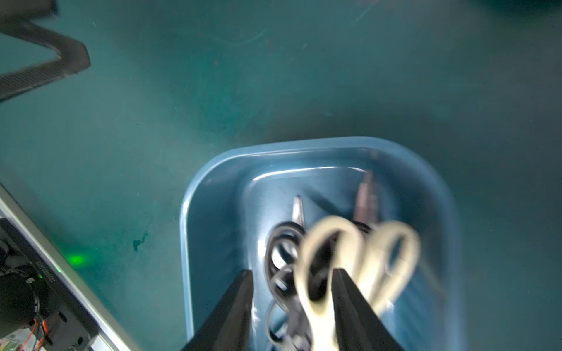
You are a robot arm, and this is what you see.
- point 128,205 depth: 8.8 inches.
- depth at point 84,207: 9.3 inches.
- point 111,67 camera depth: 8.8 inches.
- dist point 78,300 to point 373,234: 13.2 inches.
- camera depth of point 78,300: 9.2 inches.
